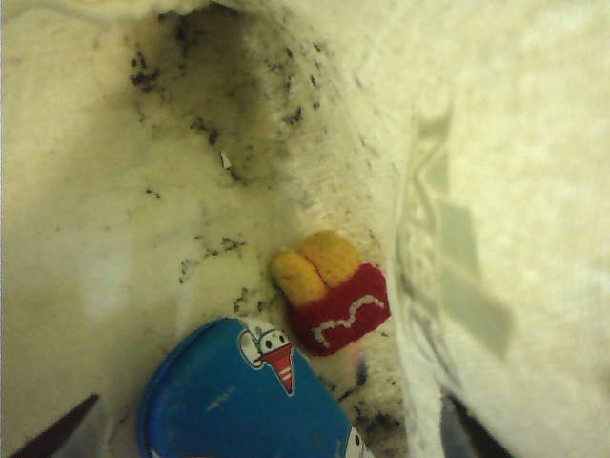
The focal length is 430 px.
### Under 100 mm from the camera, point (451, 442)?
yes

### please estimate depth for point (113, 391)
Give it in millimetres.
155 mm.

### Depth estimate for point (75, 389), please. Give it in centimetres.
Estimated at 14.7 cm.

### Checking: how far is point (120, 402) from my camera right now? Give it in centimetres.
Depth: 15.6 cm.

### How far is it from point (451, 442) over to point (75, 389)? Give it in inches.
Around 4.9 in.

